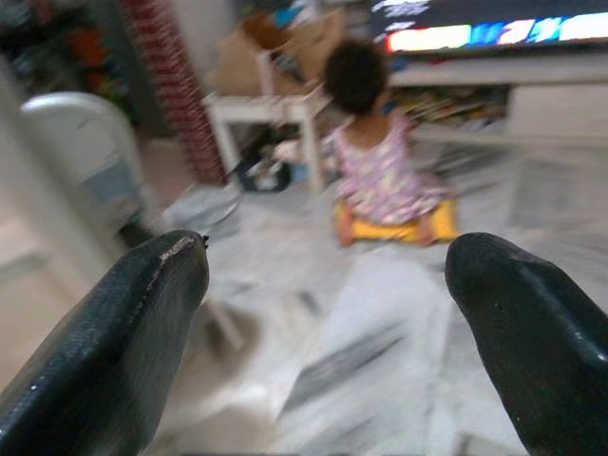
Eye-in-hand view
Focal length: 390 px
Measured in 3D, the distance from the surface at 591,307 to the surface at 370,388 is 88.8cm.
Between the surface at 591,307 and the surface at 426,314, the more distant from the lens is the surface at 426,314.
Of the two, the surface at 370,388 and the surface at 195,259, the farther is the surface at 370,388.
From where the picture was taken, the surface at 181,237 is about 8.9cm away.
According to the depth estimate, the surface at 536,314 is 6.9cm from the camera.
